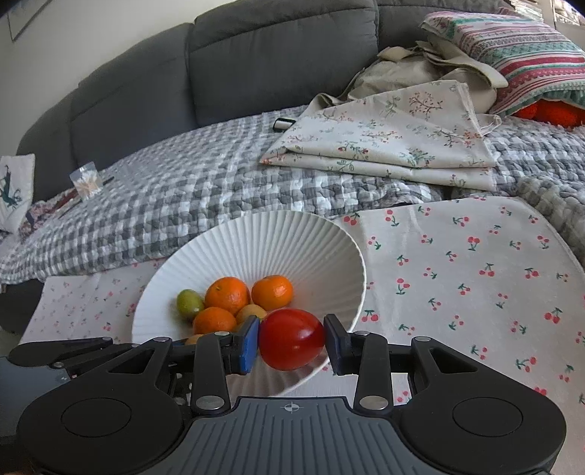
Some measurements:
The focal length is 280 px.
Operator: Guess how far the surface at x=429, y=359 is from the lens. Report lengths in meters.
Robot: 0.070
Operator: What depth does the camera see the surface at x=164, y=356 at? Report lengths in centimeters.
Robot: 7.4
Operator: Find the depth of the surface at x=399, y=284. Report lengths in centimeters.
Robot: 23.3
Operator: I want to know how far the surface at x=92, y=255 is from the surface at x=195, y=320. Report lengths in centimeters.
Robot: 30.8
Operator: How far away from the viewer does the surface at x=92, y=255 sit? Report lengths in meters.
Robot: 0.377
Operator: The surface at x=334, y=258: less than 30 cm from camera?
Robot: yes
